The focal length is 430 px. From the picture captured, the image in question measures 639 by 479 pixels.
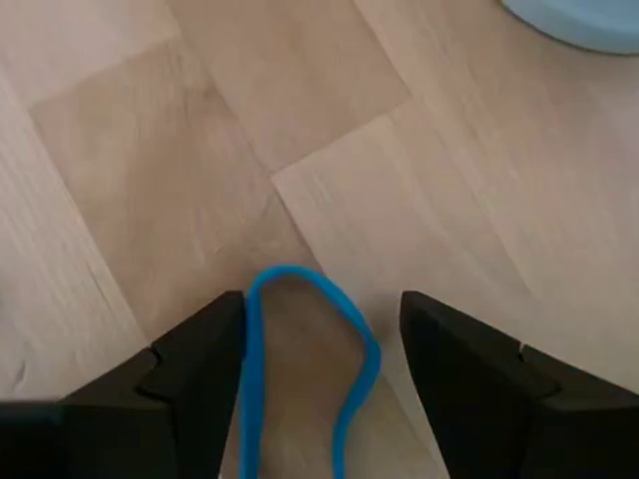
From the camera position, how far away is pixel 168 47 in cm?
10.9

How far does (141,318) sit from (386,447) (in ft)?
0.221

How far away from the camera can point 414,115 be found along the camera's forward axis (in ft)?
0.382

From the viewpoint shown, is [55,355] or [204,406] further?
[55,355]

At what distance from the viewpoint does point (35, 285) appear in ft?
0.325

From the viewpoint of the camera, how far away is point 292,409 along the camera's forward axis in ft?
0.344

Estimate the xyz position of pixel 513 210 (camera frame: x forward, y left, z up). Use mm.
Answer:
(117, -50, 8)

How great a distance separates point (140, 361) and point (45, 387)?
0.168 ft

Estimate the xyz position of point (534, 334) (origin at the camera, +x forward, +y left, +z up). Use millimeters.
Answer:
(114, -55, -24)

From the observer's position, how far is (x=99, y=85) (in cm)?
10.6

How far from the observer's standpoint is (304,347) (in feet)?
0.350

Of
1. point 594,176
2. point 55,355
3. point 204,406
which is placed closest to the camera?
point 204,406

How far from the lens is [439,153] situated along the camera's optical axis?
11.6 centimetres

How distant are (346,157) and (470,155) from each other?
0.033 m

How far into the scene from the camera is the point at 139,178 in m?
0.105

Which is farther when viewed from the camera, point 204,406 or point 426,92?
point 426,92

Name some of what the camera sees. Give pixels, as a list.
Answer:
- blue rubber band (309, 347)

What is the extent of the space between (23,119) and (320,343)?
0.093m
